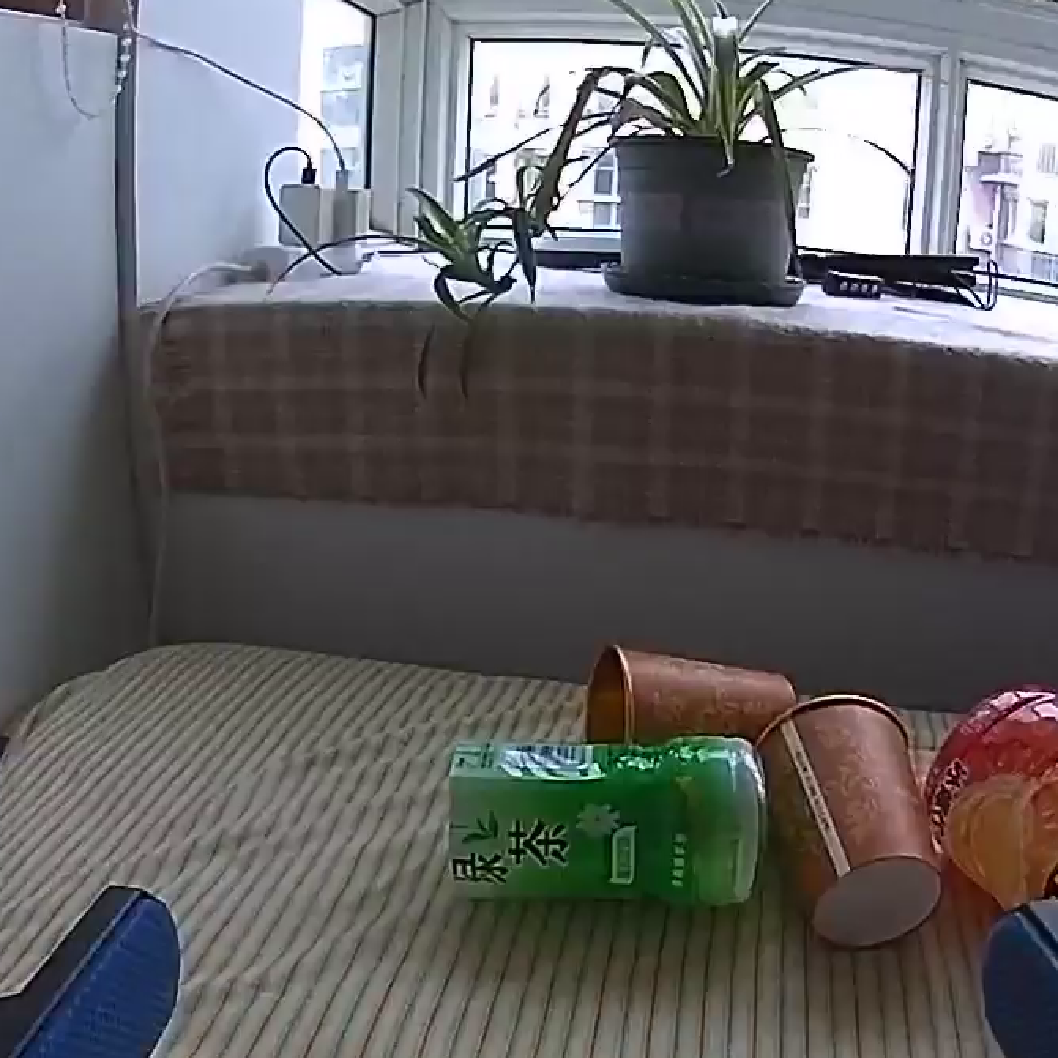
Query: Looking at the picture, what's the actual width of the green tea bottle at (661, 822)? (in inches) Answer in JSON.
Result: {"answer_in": 2.3}
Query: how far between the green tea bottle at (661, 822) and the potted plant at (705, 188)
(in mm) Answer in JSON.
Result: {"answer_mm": 461}
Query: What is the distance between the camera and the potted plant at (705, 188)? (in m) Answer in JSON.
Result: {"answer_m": 0.611}
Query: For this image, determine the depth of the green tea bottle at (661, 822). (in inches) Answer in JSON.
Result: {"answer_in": 13.5}
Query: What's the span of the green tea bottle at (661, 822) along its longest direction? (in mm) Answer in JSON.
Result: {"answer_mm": 113}
